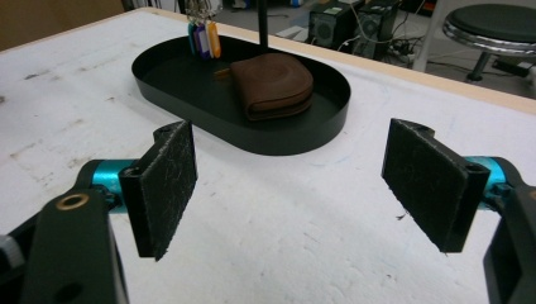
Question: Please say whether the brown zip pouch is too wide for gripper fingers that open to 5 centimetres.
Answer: yep

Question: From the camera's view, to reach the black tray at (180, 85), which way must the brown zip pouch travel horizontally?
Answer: left

